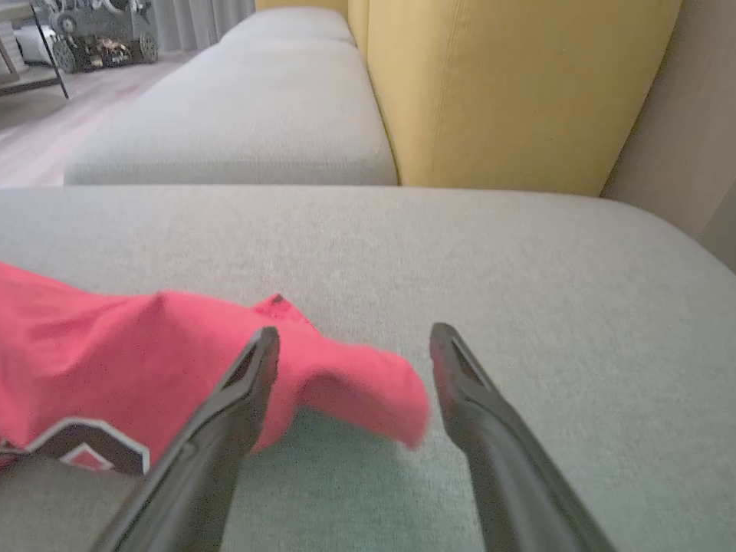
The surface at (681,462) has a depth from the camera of 20 cm.
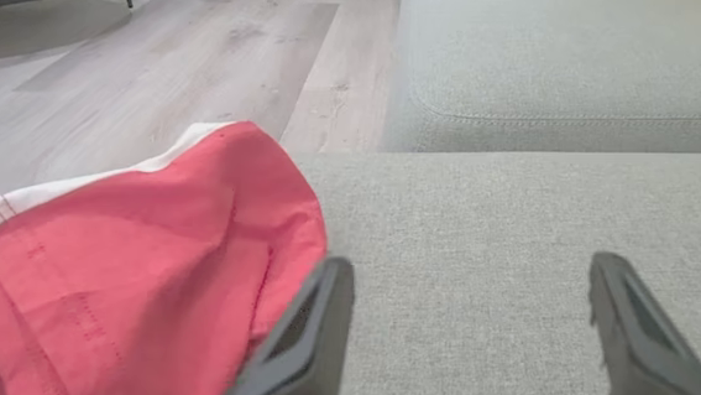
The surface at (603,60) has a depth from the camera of 66 cm.
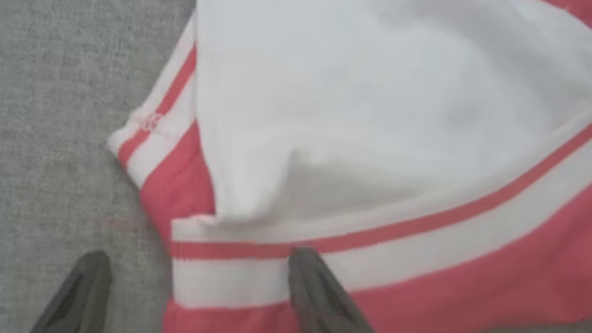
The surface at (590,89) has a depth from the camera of 15 cm.
